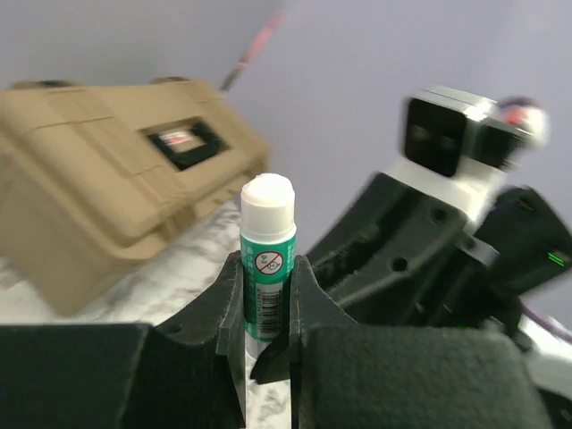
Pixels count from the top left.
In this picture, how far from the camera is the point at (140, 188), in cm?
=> approx. 39.5 centimeters
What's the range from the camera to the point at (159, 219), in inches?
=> approx. 15.5 inches
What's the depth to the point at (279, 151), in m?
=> approx. 0.862 meters
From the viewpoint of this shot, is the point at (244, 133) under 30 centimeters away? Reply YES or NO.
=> NO
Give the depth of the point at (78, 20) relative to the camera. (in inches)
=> approx. 20.1 inches
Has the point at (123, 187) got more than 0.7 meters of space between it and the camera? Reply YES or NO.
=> NO
